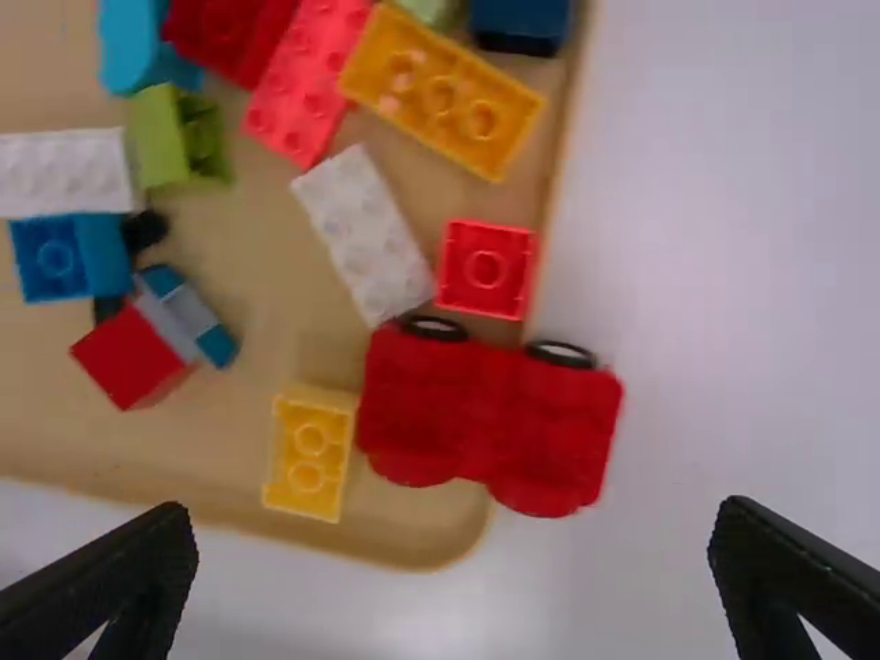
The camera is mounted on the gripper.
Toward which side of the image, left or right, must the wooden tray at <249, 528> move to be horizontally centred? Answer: right
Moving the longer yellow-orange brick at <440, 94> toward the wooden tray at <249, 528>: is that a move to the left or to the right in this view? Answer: left
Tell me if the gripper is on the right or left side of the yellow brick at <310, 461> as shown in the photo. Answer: right
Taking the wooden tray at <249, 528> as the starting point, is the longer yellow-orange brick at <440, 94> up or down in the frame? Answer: up
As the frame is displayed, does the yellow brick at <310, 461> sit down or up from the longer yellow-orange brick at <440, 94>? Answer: down
